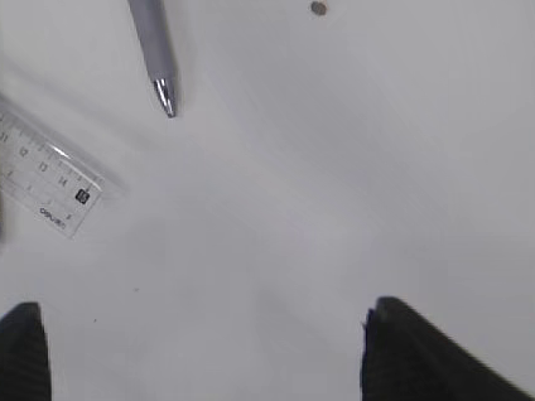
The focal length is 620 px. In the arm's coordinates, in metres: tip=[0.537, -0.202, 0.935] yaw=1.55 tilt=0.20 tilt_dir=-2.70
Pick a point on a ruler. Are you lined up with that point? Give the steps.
Ruler: pixel (38, 170)
Going straight down, the gripper lands at: (225, 163)
Gap right in the image ≈ -0.075 m
Gap up in the image ≈ -0.002 m
Image right, in the arm's axes = (cos(yaw), sin(yaw)) = (cos(1.55), sin(1.55)) = (0.021, 1.000)
Image up, in the arm's axes = (-sin(yaw), cos(yaw)) = (-1.000, 0.021)
Move = gap right · image right + gap up · image up = -0.075 · (0.021, 1.000) + (-0.002) · (-1.000, 0.021) = (0.000, -0.075) m
Goal = tip + move = (0.537, -0.202) + (0.000, -0.075) = (0.537, -0.277) m
Length of the move = √(0.000² + (-0.075)²) = 0.075 m
Lined up (within 0.02 m)? 0.075 ≥ 0.02, so no
